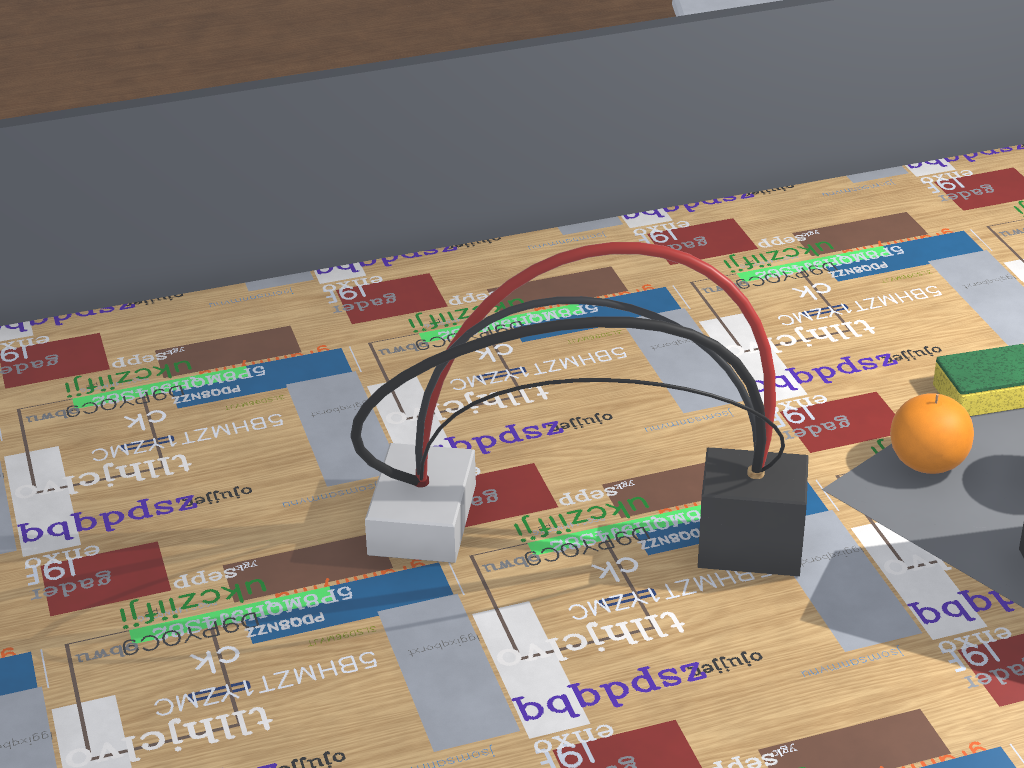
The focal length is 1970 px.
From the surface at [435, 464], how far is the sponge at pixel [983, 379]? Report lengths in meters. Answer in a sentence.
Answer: The distance of the surface at [435, 464] from the sponge at pixel [983, 379] is about 0.58 m.
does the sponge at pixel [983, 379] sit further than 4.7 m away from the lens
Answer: no
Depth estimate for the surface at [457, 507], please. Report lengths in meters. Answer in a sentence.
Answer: The surface at [457, 507] lies at roughly 1.85 m from the camera.
